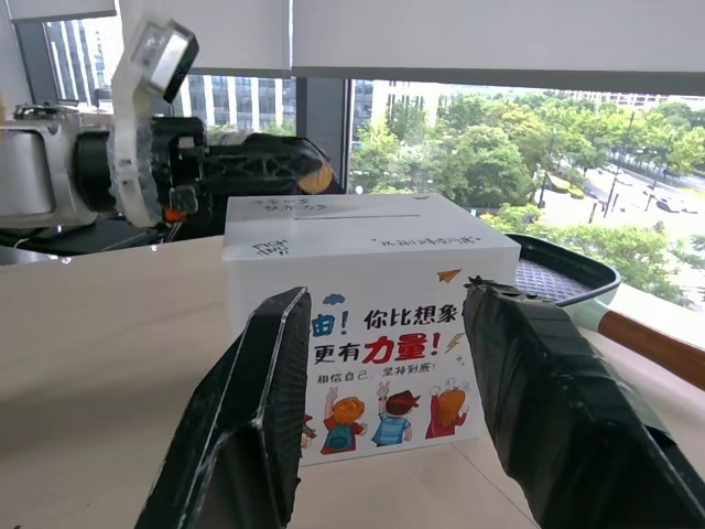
[request] Which of the spot at pixel (250, 137) and the spot at pixel (284, 507) is at the greater distance from the camera?
[reply] the spot at pixel (250, 137)
[request] What depth would a depth sensor at the camera report for the spot at pixel (420, 370)?
[reply] 26.0 cm
[request] Is the spot at pixel (295, 348) more in the foreground than the spot at pixel (316, 445)?
[reply] yes
[request] distance the spot at pixel (420, 370) and the spot at pixel (393, 368)
[reply] 1.7 cm
